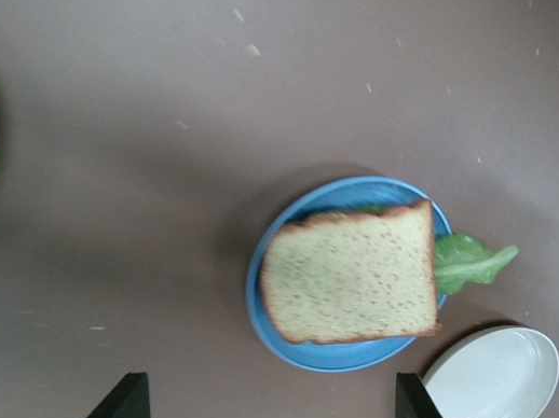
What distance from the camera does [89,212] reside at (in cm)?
32.7

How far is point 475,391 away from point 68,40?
563mm

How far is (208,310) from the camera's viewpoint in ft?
1.255

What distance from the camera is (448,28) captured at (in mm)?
341

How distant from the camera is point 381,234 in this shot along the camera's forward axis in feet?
1.151

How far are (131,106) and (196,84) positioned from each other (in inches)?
1.95

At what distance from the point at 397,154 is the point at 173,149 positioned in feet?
0.631

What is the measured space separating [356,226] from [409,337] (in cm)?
16.0

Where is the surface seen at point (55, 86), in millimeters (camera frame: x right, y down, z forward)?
(-152, -83, 293)

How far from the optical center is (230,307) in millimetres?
387

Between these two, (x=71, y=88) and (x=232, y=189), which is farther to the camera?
(x=232, y=189)

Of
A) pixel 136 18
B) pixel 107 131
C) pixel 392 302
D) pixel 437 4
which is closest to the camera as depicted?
pixel 136 18

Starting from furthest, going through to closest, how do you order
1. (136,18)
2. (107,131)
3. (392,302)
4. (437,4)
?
(392,302), (437,4), (107,131), (136,18)

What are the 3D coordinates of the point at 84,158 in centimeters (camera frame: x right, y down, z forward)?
(-14.2, -3.6, 31.3)

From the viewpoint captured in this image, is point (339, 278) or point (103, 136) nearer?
point (103, 136)

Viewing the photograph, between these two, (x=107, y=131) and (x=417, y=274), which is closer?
(x=107, y=131)

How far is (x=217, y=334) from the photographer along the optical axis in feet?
1.290

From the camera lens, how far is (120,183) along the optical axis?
32.5 centimetres

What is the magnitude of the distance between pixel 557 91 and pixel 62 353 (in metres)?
0.511

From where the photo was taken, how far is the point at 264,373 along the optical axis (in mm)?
422

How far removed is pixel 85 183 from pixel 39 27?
106 mm

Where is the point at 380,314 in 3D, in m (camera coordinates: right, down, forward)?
(0.093, 0.097, 0.378)

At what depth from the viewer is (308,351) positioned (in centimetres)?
40.5
